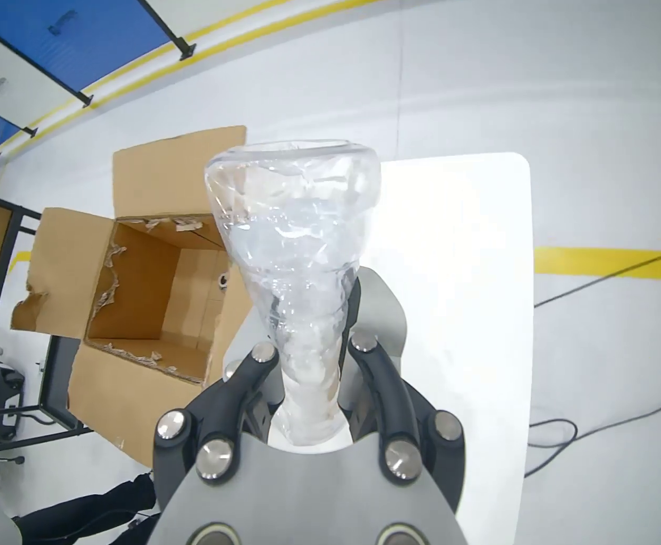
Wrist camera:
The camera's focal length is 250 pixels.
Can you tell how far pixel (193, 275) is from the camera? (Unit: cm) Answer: Depth: 55.8 centimeters.
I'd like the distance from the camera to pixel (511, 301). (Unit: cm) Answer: 36.9 centimeters or so.
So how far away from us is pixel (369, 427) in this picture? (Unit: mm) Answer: Roughly 72 millimeters from the viewpoint.
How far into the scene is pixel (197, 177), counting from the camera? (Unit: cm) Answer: Its depth is about 37.4 centimeters.
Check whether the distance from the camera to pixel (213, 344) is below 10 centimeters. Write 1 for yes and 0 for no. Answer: 0
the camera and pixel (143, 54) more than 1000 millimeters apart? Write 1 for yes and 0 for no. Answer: 1
